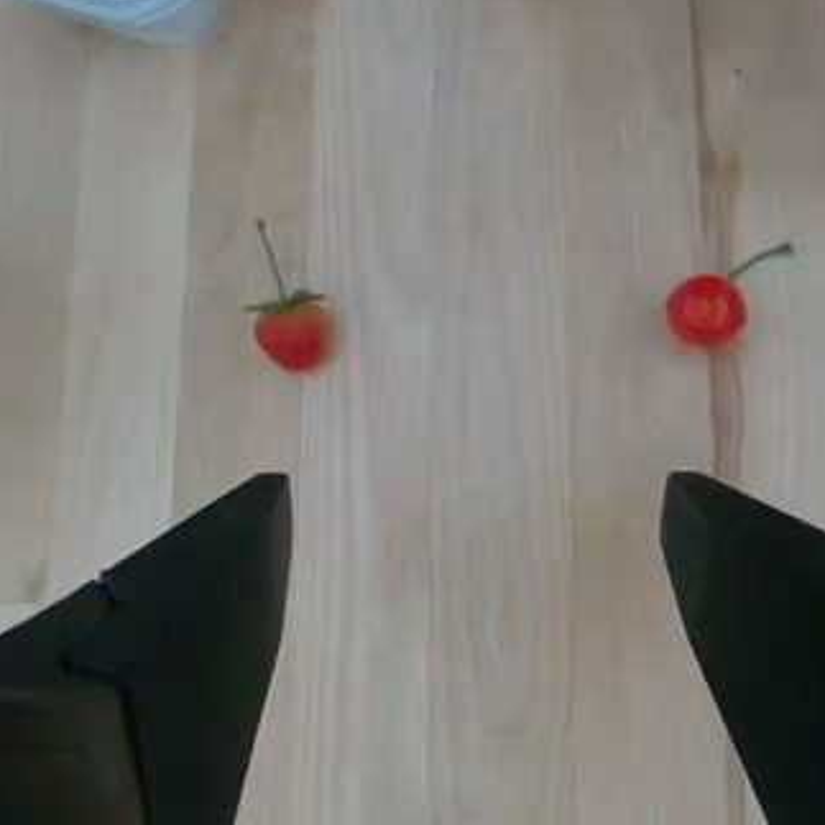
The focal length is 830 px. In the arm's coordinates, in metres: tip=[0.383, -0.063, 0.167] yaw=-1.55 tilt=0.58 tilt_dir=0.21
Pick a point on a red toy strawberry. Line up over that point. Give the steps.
Red toy strawberry: pixel (295, 325)
Where the gripper would land: (506, 542)
Offset right in the picture ≈ -0.070 m
Offset up in the picture ≈ 0.074 m
Picture right, in the arm's axes = (cos(yaw), sin(yaw)) = (cos(-1.55), sin(-1.55)) = (0.021, -1.000)
Picture up, in the arm's axes = (-sin(yaw), cos(yaw)) = (1.000, 0.021)
Move = offset right * picture right + offset up * picture up = -0.070 * (0.021, -1.000) + 0.074 * (1.000, 0.021) = (0.073, 0.072) m
New position = tip + move = (0.383, -0.063) + (0.073, 0.072) = (0.456, 0.009) m
Distance to move = sqrt(0.073^2 + 0.072^2) = 0.103 m
Lined up to begin with (within 0.02 m)? 0.103 >= 0.02, so no
